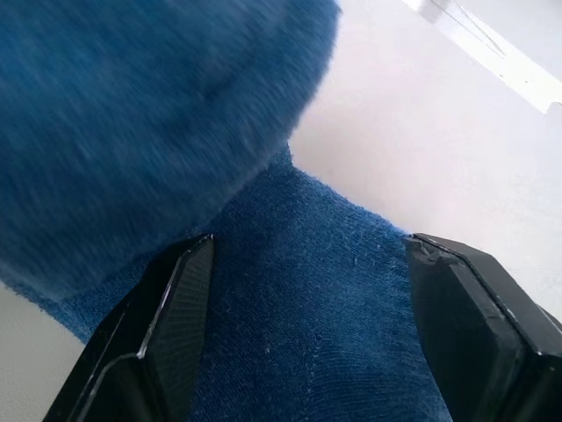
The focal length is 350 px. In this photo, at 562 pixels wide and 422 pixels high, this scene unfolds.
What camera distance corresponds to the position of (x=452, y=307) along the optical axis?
71mm

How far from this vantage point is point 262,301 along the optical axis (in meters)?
0.097

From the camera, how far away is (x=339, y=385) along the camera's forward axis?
89mm

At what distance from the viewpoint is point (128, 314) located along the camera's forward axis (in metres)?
0.065

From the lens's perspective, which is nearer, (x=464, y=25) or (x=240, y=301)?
(x=240, y=301)

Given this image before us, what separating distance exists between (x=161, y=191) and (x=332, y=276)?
0.057m

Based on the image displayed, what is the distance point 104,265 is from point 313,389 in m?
0.060

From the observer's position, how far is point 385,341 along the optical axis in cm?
9.6

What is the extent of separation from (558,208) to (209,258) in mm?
165

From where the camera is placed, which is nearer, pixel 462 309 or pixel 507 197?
pixel 462 309

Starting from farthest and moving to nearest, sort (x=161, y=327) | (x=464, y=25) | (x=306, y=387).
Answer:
1. (x=464, y=25)
2. (x=306, y=387)
3. (x=161, y=327)

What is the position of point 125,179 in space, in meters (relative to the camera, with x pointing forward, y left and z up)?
(0.064, 0.028, 0.006)

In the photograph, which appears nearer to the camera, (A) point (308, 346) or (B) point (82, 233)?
(B) point (82, 233)

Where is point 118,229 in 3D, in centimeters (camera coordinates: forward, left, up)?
(7.0, 3.2, -0.4)

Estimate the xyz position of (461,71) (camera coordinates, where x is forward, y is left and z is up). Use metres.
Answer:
(0.192, -0.103, 0.078)

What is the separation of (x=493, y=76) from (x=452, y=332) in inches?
7.48

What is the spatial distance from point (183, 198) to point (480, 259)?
66mm

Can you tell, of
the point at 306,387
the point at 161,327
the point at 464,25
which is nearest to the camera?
the point at 161,327

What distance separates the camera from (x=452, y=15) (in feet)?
0.732

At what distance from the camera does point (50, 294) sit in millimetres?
73

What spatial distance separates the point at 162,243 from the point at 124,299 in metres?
0.017

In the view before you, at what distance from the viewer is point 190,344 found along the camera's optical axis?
0.243ft

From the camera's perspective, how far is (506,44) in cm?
22.6
